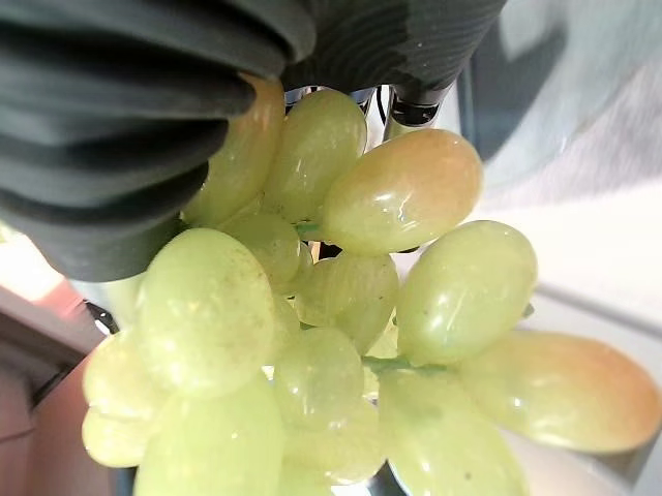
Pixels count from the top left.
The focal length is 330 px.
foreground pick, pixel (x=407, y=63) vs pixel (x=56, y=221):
Pixel (x=56, y=221).
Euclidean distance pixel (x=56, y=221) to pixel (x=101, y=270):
1.5 cm.
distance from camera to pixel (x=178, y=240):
6.3 cm.
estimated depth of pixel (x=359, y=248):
6.9 cm.
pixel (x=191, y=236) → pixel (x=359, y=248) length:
3.4 cm.
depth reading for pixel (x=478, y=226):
6.3 cm.
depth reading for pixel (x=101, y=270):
6.1 cm.
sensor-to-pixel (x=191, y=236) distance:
6.3 cm.
